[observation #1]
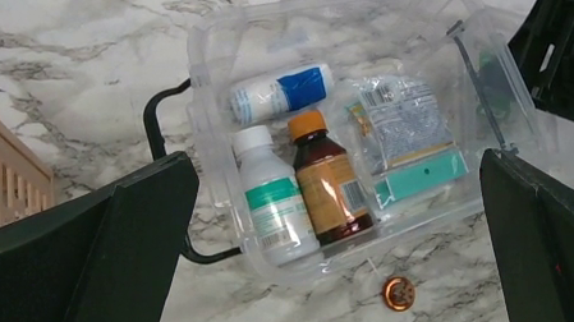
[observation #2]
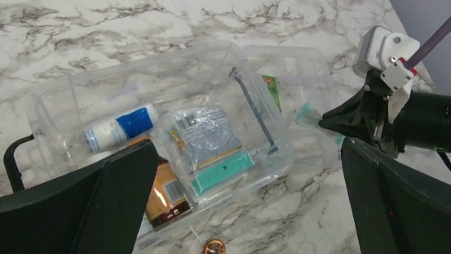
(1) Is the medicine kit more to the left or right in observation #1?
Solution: Right.
